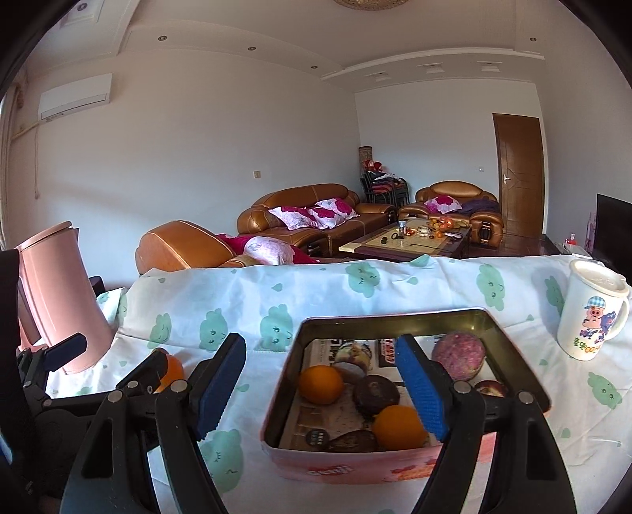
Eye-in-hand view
Query: Relative to the camera, is the spot at pixel (317, 188) nearer than the spot at pixel (423, 165)? (Y/N)
Result: Y.
Query: Range to the spot at pixel (199, 189)?
Result: 7.1 ft.
Query: Distance of the spot at pixel (177, 284) relative to the spot at pixel (199, 189)?
Result: 7.4 ft.
Query: Depth estimate for the spot at pixel (181, 117), please.
Result: 5.9 ft.
Query: Has the spot at pixel (177, 284) got more than 2.6 ft of space between it and the camera? (Y/N)
Result: N.
Query: Tell me how far into the scene the spot at pixel (250, 203) sits, measured from the camera.
Result: 8.8 ft.
Query: How far away from the viewer does the spot at pixel (264, 85) sit?
Result: 8.0 ft.
